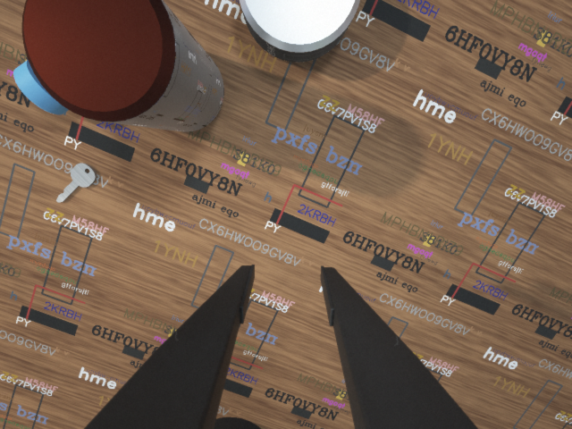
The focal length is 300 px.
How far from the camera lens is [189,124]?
21.2 cm

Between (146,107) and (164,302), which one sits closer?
(146,107)

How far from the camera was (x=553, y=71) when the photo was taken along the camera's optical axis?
0.25 meters

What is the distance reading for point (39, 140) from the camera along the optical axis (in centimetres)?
25.5

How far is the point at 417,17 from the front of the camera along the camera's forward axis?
0.24 meters

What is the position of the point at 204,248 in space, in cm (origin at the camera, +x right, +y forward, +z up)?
(-7.5, 27.8, -3.1)

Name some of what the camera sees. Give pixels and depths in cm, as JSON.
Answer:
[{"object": "key", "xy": [79, 180], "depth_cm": 26.0}, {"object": "can", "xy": [122, 63], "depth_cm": 13.1}]

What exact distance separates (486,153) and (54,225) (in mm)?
387

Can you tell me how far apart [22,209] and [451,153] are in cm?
37.9

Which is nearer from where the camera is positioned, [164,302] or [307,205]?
[307,205]

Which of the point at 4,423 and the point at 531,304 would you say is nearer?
the point at 531,304

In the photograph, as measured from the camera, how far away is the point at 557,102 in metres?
0.25

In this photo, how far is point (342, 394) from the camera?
1.035 feet

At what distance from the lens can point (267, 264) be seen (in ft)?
0.93

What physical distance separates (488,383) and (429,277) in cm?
14.1

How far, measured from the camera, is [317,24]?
20.6 centimetres

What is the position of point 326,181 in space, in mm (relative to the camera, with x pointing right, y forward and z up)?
(36, 265, 29)

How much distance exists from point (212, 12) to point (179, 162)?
0.12 metres
